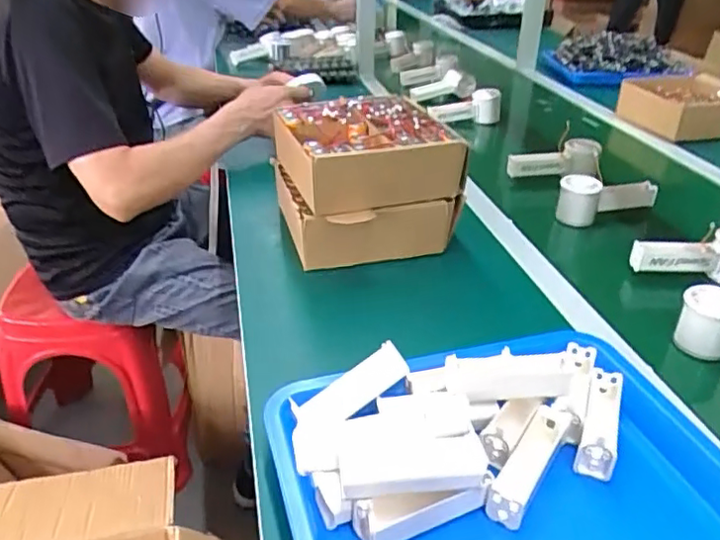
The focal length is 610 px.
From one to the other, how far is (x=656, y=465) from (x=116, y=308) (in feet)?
3.134

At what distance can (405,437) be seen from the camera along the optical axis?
472mm

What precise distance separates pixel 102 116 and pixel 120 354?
1.675 ft

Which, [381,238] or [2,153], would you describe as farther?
[2,153]

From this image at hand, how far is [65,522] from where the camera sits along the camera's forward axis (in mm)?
813

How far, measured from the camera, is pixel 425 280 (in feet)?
2.630

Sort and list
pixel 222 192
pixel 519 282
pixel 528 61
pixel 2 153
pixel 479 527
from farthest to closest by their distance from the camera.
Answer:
1. pixel 528 61
2. pixel 222 192
3. pixel 2 153
4. pixel 519 282
5. pixel 479 527

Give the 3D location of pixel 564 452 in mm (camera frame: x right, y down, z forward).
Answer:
(169, 151, 504)

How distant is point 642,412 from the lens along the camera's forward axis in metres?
0.511

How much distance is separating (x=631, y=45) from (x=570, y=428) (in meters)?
1.745

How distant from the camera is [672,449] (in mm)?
485

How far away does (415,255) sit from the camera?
79.1cm

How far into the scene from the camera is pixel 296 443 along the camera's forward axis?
45.3 centimetres

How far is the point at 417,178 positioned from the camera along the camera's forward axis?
29.14 inches

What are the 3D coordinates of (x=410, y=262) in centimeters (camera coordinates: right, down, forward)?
(6.6, -1.0, 78.9)

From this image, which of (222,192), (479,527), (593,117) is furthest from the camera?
(593,117)

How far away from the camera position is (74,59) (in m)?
0.858

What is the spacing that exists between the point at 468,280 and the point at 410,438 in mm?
382

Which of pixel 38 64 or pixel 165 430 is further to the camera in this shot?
pixel 165 430

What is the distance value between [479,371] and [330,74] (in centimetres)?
138.6

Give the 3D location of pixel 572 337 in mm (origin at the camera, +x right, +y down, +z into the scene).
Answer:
(208, 67, 599)

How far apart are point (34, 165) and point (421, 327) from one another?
0.717 meters

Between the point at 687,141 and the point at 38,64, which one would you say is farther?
the point at 687,141
